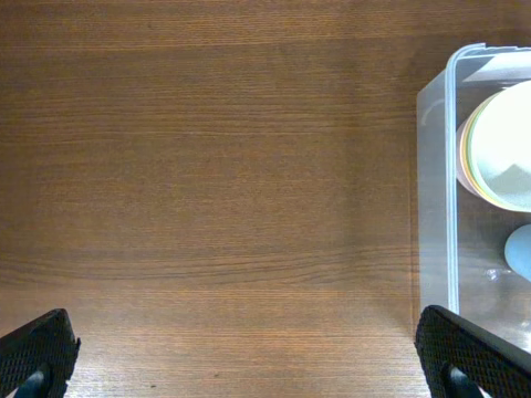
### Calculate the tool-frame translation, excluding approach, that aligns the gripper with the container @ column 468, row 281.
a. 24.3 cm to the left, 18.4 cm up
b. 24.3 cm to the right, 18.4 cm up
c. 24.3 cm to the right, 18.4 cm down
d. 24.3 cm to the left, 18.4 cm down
c.

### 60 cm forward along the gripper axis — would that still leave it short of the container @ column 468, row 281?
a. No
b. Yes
a.

